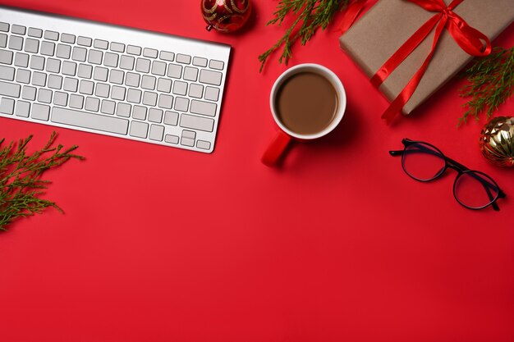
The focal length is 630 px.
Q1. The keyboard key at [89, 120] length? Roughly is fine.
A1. Around 0.09 m.

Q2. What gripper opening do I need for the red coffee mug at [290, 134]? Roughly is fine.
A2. Around 0.08 m.

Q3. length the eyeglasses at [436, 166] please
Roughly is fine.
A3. Around 0.15 m.

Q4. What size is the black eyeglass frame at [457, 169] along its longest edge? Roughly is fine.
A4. Around 0.14 m.

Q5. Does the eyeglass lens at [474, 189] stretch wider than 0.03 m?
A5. Yes.

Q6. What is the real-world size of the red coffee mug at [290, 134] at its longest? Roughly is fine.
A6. Around 0.12 m.

